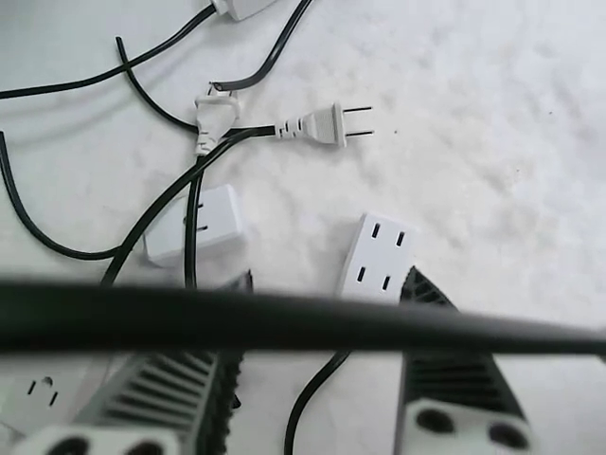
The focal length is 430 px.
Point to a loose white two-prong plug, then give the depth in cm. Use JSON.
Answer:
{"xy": [318, 122], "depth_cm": 19.6}

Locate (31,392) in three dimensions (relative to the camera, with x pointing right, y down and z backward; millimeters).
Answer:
(-109, 70, -178)

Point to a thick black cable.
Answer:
[283,322]

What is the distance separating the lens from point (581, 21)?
197mm

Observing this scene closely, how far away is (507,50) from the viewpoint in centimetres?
19.7

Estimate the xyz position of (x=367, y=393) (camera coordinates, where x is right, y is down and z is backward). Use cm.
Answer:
(3.0, 7.0, -17.6)

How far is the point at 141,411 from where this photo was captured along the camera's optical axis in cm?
8.0

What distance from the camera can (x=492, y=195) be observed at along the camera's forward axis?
185 millimetres

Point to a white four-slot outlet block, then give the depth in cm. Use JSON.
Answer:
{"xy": [377, 252], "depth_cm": 17.8}

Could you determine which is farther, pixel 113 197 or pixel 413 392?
pixel 113 197

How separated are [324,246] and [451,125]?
7.8 cm

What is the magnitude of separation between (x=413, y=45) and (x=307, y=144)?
0.067 metres

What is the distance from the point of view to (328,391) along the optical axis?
17.8 centimetres

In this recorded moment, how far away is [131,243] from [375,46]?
0.142m

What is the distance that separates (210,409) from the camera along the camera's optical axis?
0.084 m

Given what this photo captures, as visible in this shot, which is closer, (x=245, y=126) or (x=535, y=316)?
(x=535, y=316)

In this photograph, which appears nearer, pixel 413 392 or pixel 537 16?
pixel 413 392

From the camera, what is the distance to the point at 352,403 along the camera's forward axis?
0.576ft

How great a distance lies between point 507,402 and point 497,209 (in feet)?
0.397

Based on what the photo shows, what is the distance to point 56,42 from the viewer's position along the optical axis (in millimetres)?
238
